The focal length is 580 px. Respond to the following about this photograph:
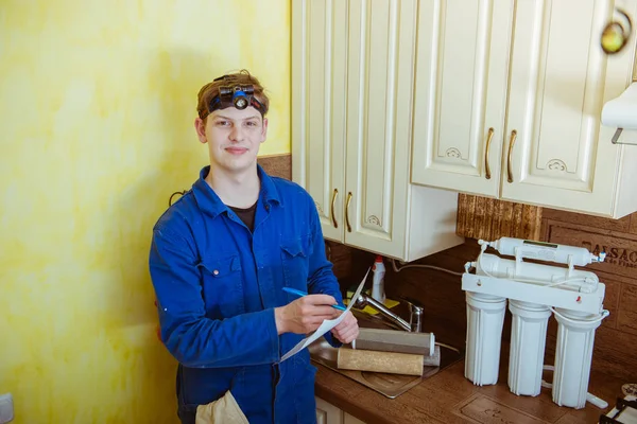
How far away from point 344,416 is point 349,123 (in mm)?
977

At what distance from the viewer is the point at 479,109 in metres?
1.64

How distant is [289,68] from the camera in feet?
7.27

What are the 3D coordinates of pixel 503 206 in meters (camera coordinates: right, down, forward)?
(0.62, -0.02, 1.94)

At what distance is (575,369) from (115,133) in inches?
59.8

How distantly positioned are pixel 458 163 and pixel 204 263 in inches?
31.1

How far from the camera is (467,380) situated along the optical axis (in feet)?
5.98

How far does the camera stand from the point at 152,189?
6.18 ft

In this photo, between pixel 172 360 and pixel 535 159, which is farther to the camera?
pixel 172 360

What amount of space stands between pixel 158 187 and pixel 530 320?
1.23 metres

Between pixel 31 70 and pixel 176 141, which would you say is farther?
pixel 176 141

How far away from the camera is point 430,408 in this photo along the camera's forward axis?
5.47ft

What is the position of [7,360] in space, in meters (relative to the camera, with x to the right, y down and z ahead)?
(-0.88, 0.42, 1.64)

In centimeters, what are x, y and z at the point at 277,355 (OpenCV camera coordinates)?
(-11, 37, 150)

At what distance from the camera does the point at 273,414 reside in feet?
5.51

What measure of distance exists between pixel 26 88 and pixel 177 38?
0.51 m

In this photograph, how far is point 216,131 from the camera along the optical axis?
64.0 inches

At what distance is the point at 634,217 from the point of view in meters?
1.73

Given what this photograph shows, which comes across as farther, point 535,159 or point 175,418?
point 175,418

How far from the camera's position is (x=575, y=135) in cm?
144

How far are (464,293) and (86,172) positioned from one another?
4.59ft
